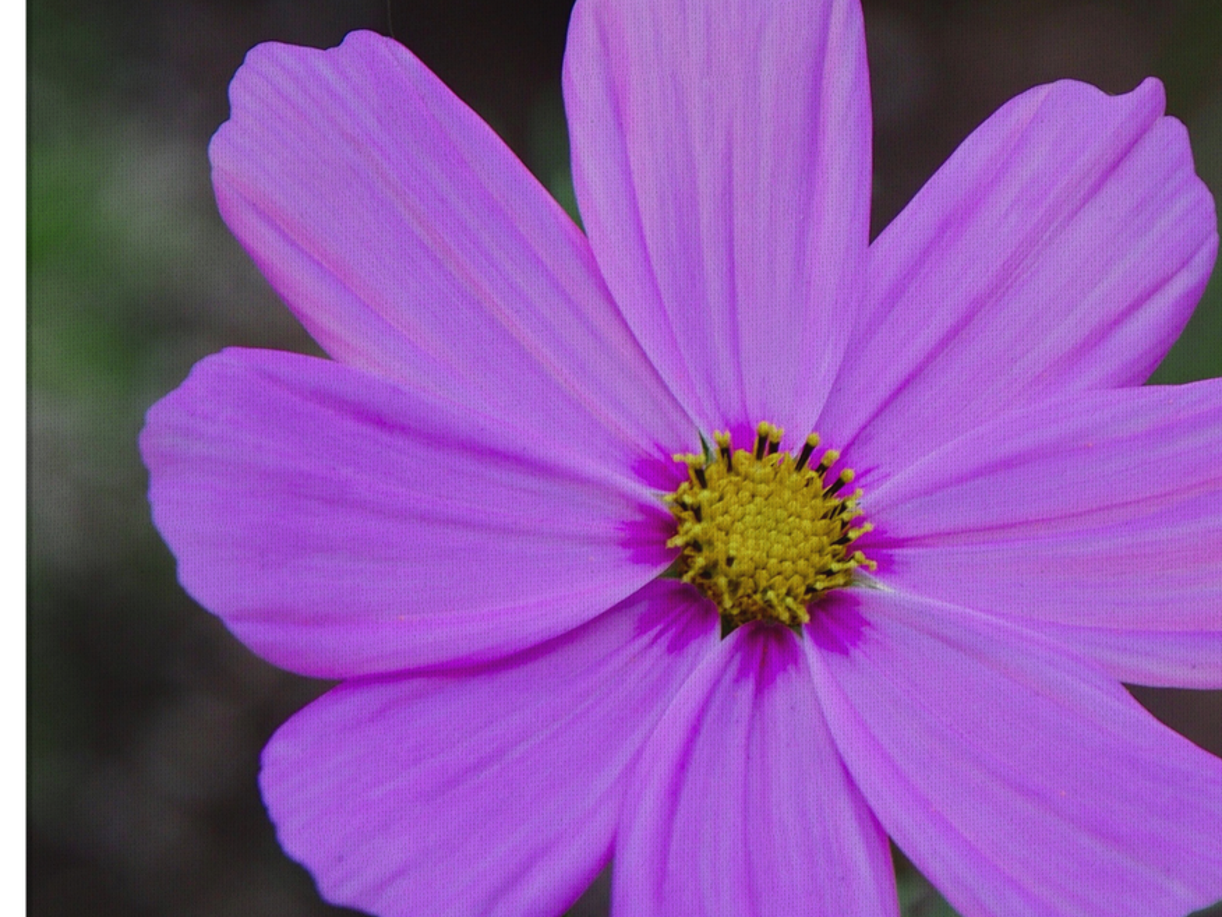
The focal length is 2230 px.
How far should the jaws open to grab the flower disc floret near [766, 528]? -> 12 millimeters
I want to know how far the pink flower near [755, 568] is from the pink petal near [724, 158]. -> 25 millimeters
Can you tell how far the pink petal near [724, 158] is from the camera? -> 138 millimeters
